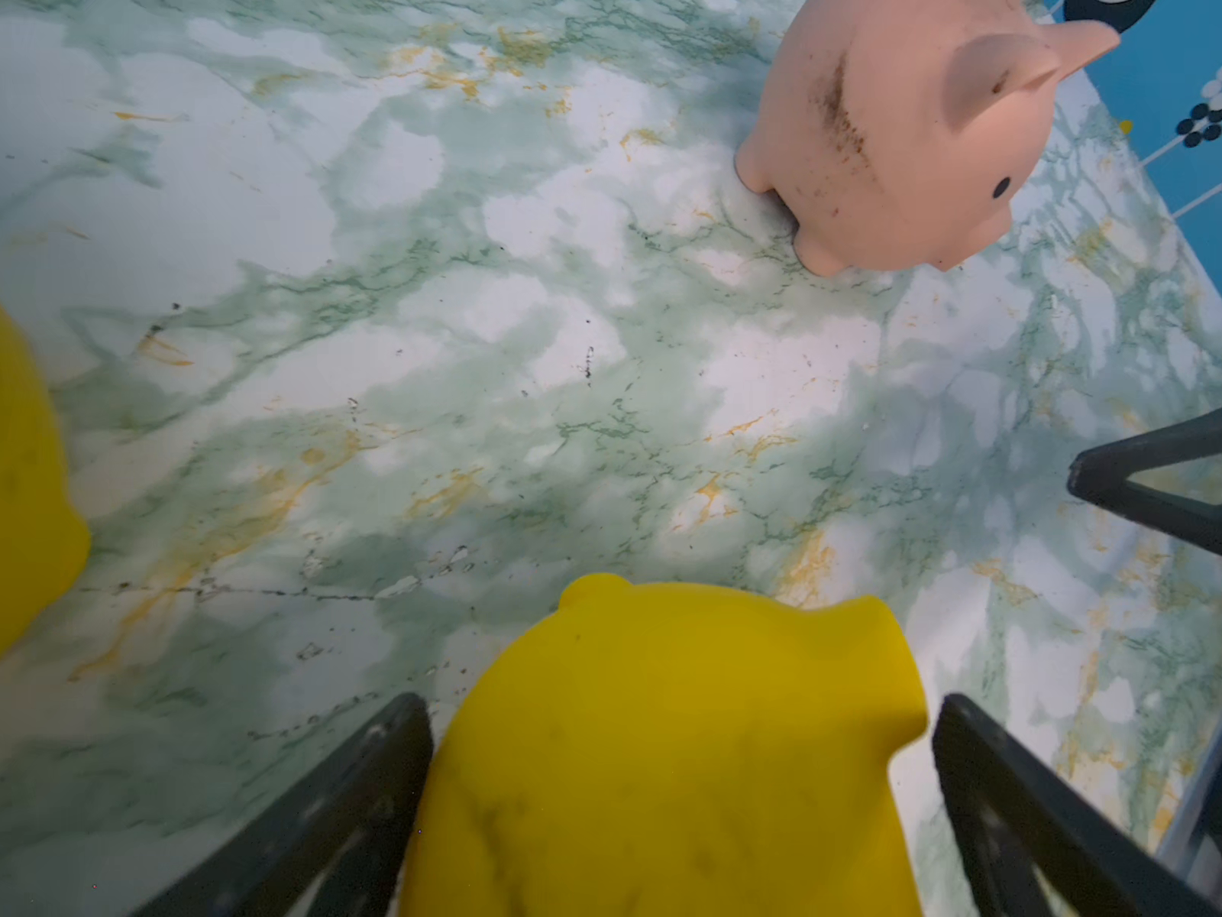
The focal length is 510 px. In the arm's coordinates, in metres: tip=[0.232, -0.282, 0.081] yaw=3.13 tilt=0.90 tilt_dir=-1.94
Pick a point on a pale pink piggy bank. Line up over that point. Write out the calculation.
Pale pink piggy bank: at (899, 138)
Spot straight below the gripper: (671, 723)
Gap right in the picture ~ 0.085 m
Gap up in the picture ~ 0.169 m
Picture right, in the arm's axes = (cos(yaw), sin(yaw)) = (cos(3.13), sin(3.13)) = (-1.000, 0.012)
Picture up, in the arm's axes = (-sin(yaw), cos(yaw)) = (-0.012, -1.000)
Move = gap right * picture right + gap up * picture up = 0.085 * (-1.000, 0.012) + 0.169 * (-0.012, -1.000) = (-0.087, -0.168) m
Target = tip + move = (0.232, -0.282) + (-0.087, -0.168) = (0.145, -0.450) m
Length of the move = sqrt((-0.087)**2 + (-0.168)**2) = 0.189 m
Lined up before moving (within 0.02 m)? 0.189 >= 0.02, so no
